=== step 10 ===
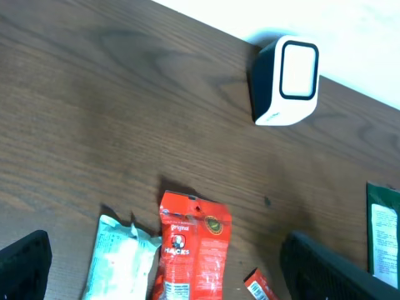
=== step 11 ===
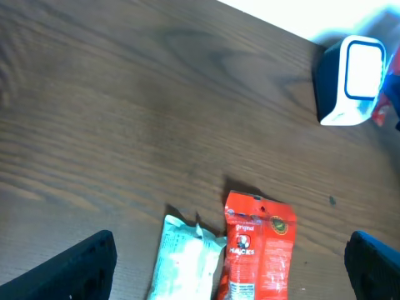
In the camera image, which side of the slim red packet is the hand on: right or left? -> left
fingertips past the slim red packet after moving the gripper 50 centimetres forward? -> Yes.
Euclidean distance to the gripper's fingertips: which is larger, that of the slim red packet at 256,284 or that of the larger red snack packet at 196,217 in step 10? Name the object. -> slim red packet
